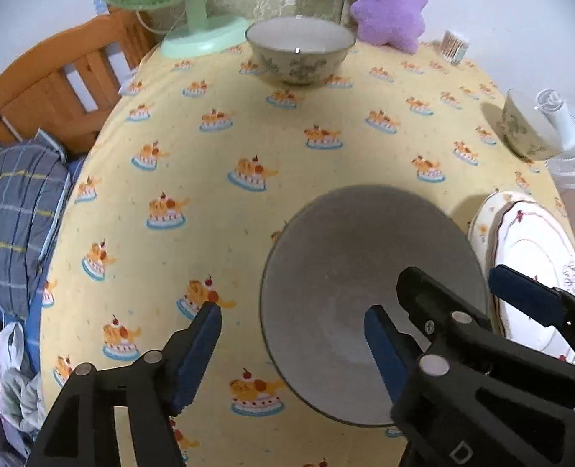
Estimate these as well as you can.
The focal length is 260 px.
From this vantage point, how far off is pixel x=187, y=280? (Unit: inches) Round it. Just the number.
7
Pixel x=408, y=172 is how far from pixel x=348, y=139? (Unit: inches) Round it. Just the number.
3
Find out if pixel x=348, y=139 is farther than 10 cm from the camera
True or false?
True.
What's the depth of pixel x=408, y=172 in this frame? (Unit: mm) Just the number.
233
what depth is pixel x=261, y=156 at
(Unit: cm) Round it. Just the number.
23
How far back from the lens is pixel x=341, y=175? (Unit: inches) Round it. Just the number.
9
